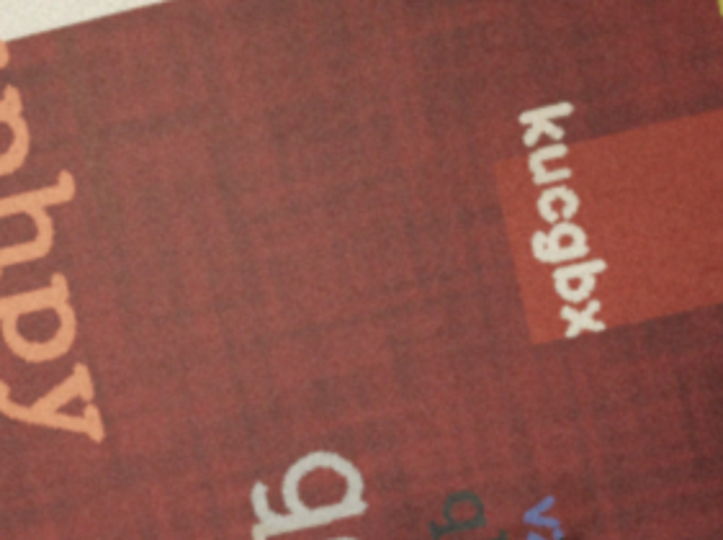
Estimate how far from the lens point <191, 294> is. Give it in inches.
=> 7.5 inches
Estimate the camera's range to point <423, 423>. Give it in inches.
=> 7.5 inches
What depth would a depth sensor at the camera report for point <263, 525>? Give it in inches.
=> 7.5 inches
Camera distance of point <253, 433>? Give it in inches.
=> 7.5 inches
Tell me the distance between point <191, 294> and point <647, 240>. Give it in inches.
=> 3.1 inches
